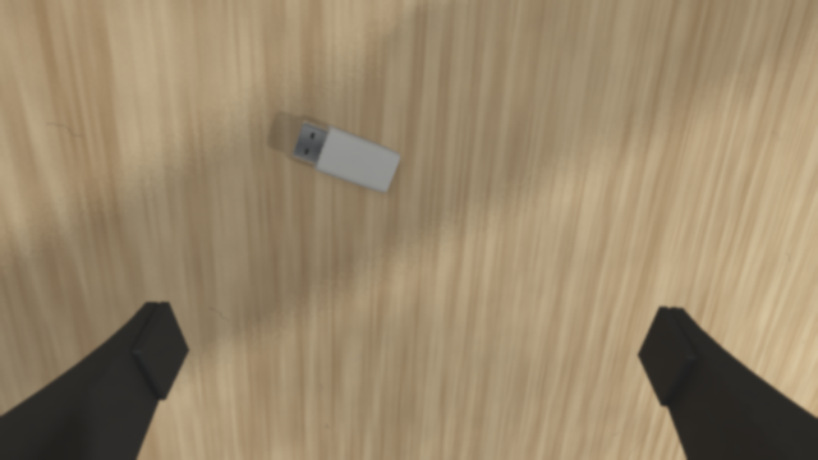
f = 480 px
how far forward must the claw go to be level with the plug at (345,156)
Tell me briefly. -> About 112mm, forward only.
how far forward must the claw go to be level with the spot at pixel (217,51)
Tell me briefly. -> About 119mm, forward only.
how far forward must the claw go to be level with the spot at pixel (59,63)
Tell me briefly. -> About 101mm, forward only.
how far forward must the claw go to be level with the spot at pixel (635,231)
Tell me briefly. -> About 158mm, forward only.
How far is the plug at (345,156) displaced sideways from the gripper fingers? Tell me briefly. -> About 30mm left.
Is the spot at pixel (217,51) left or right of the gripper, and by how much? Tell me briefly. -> Roughly 78mm left for the spot at pixel (217,51).
